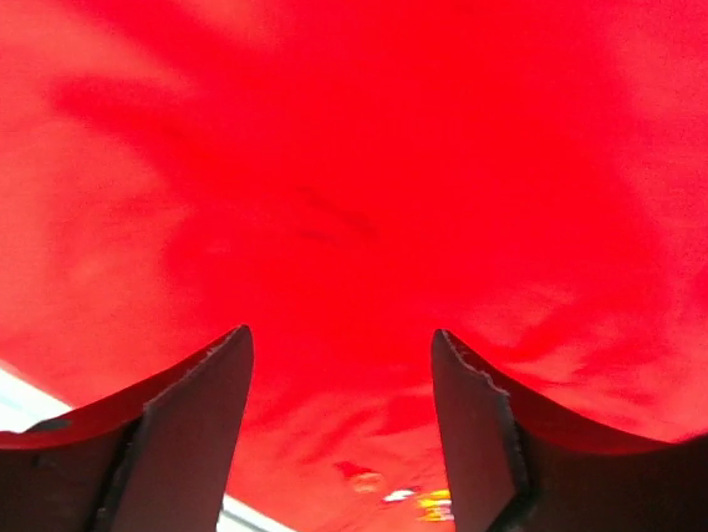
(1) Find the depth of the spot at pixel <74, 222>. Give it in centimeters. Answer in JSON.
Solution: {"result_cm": 20.8}
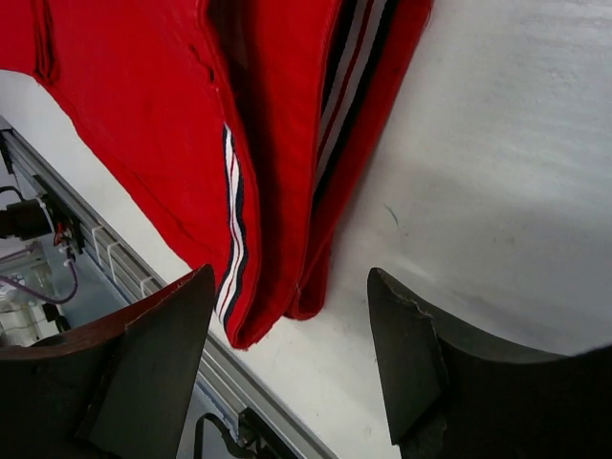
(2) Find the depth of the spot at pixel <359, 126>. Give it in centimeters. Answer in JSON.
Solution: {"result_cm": 14.8}
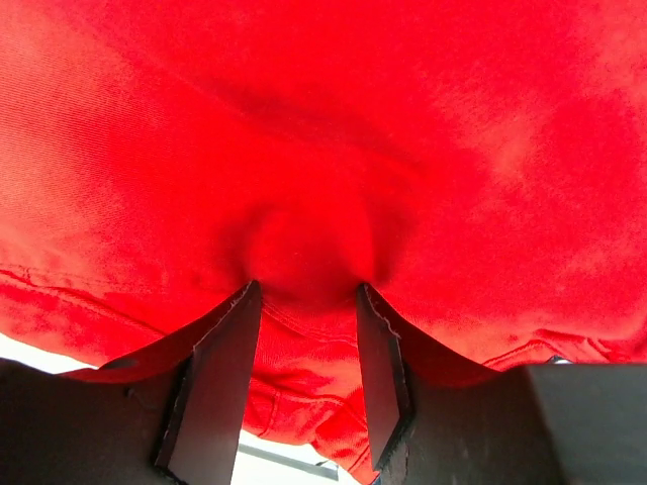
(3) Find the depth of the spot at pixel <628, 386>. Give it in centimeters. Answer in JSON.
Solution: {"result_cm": 3.3}
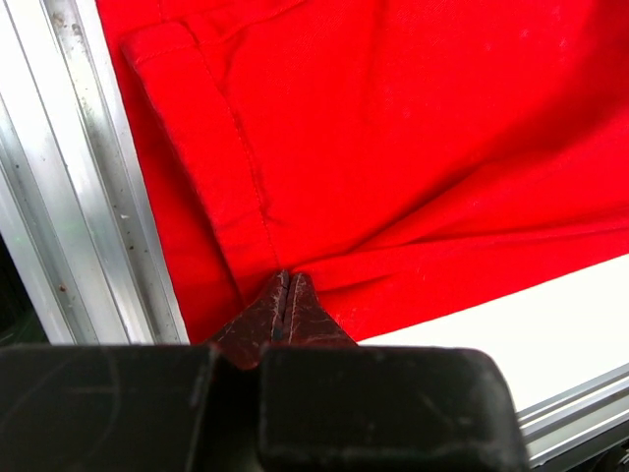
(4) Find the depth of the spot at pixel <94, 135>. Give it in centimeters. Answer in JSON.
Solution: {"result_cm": 13.4}
